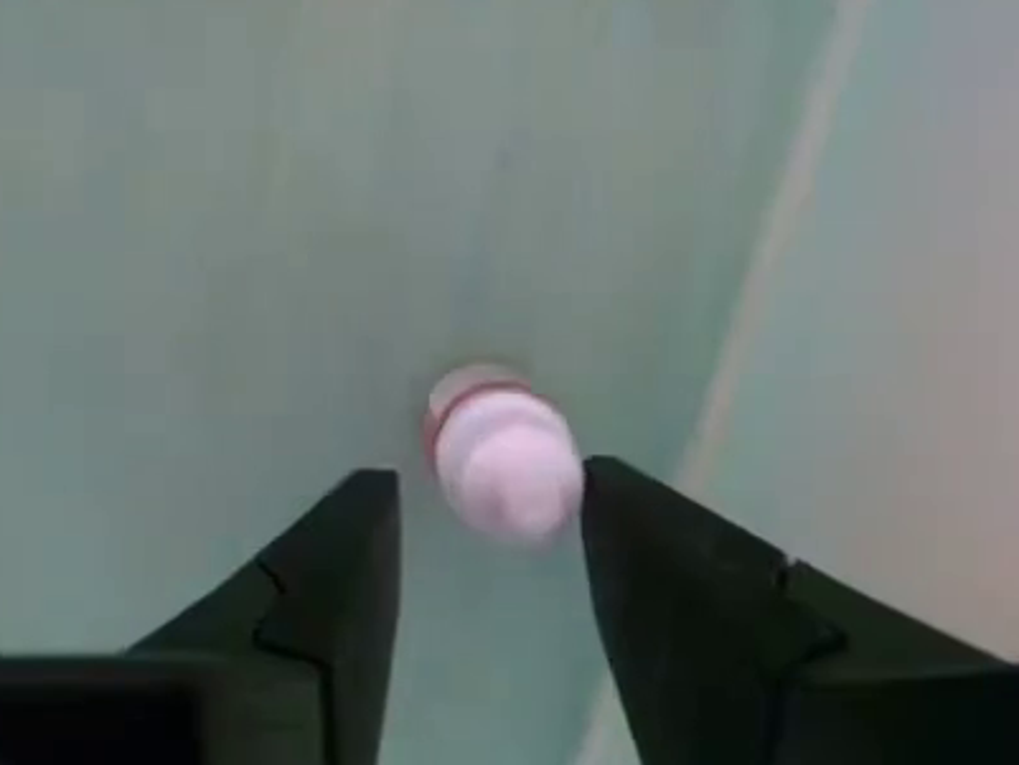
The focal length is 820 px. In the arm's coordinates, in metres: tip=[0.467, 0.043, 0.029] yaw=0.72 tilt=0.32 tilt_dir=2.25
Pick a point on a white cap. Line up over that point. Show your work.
White cap: at (501, 448)
Spot straight below the gripper: (492, 488)
Gap right in the image ≈ 0.000 m
Gap up in the image ≈ 0.007 m
Image right, in the arm's axes = (cos(yaw), sin(yaw)) = (cos(0.72), sin(0.72)) = (0.752, 0.659)
Image up, in the arm's axes = (-sin(yaw), cos(yaw)) = (-0.659, 0.752)
Move = gap right × image right + gap up × image up = 0.000 × (0.752, 0.659) + 0.007 × (-0.659, 0.752) = (-0.005, 0.005) m
Goal = tip + move = (0.467, 0.043) + (-0.005, 0.005) = (0.462, 0.048) m
Distance to move = √((-0.005)² + 0.005²) = 0.007 m
Lined up already (within 0.02 m)? 0.007 < 0.02, so yes
